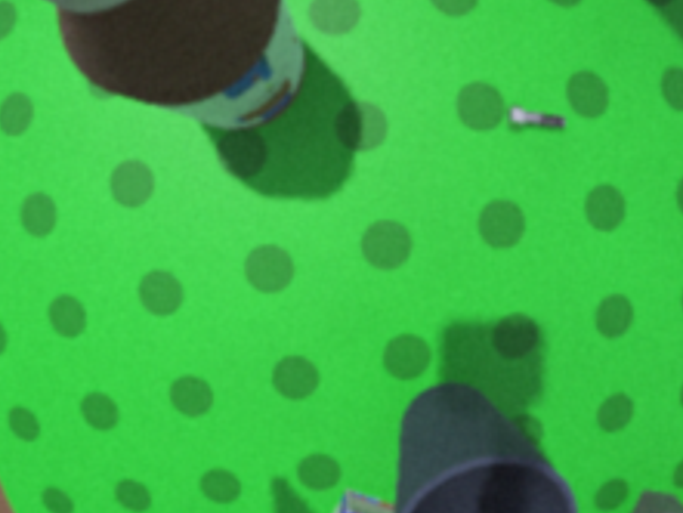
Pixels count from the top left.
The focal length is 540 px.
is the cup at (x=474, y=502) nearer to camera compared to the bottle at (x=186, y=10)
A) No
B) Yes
A
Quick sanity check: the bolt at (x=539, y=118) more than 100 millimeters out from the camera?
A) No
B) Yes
B
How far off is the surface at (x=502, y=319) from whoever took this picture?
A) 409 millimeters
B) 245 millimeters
B
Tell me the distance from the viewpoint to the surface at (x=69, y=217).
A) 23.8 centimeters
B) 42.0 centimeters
A
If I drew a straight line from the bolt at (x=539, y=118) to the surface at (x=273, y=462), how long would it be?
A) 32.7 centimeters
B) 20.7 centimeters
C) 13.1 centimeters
B
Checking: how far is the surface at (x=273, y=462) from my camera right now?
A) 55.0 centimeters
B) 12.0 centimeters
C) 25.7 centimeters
C
